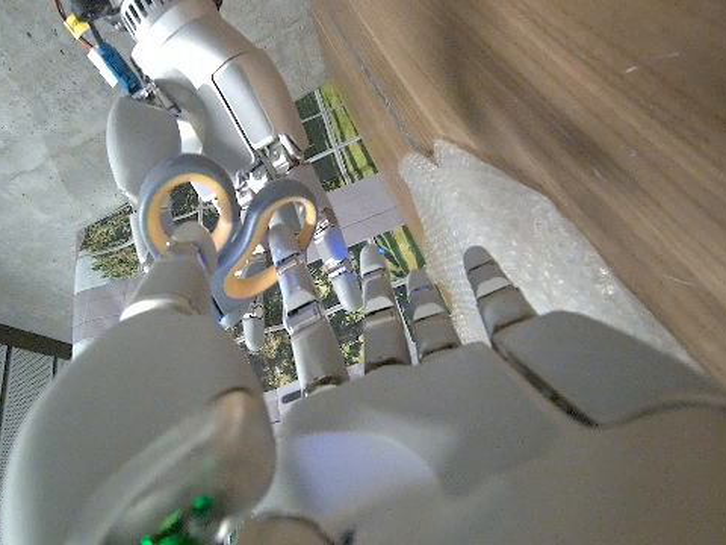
1. What's the distance from my viewpoint to the spot at (711, 71)?
A) 0.144m
B) 0.092m
C) 0.227m
D) 0.357m
A
2. Please tell me the depth of the spot at (88, 188) as seen from the camera.
A) 0.904m
B) 1.580m
C) 4.834m
D) 2.764m
A
3. So how far away from us is the spot at (504, 143) in this picture?
A) 0.282m
B) 0.516m
A
4. How far away does the spot at (341, 127) sit from the point where this was shot?
A) 1.330m
B) 0.896m
C) 0.604m
D) 1.972m
B
5. Is the spot at (443, 186) nearer the camera than the spot at (557, 218), or is it the reverse?
A) the spot at (557, 218)
B) the spot at (443, 186)
A
6. From this vantage point, how far off is the spot at (552, 91)?
A) 1.090m
B) 0.371m
C) 0.216m
D) 0.636m
C
7. How far is the spot at (552, 91) from the spot at (443, 186)?
A) 0.071m
B) 0.122m
C) 0.210m
D) 0.359m
B
